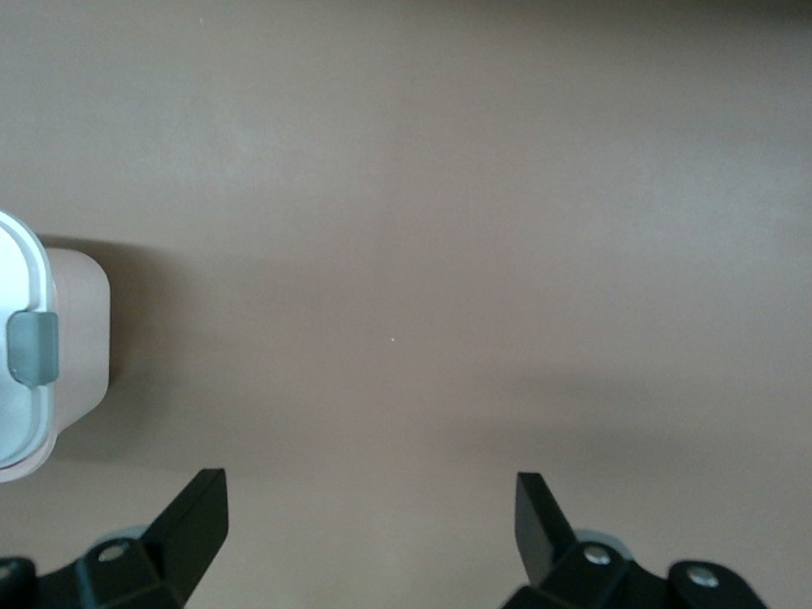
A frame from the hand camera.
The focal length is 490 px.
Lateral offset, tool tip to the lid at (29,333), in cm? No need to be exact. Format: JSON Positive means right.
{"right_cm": -31}
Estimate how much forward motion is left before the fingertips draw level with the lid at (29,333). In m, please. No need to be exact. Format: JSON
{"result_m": 0.26}
